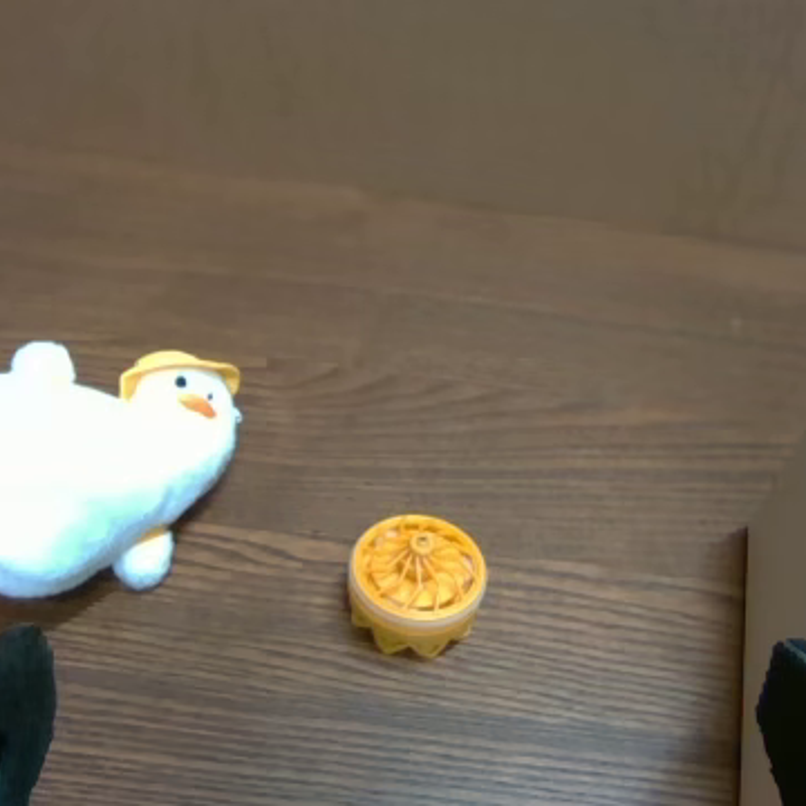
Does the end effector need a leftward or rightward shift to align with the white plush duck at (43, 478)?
left
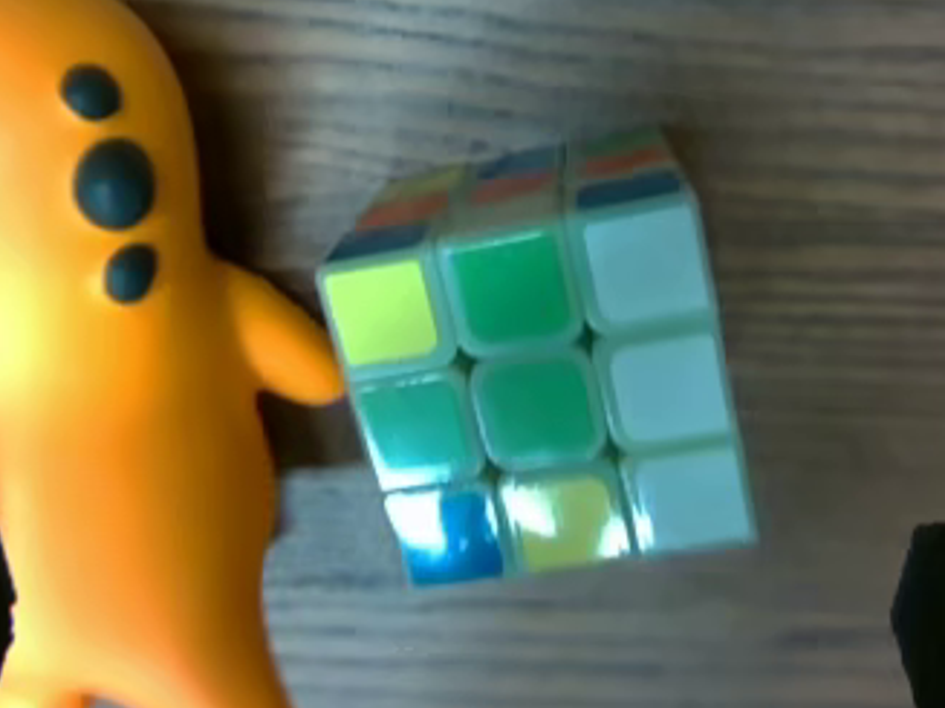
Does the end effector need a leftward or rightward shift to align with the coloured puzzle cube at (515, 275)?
right
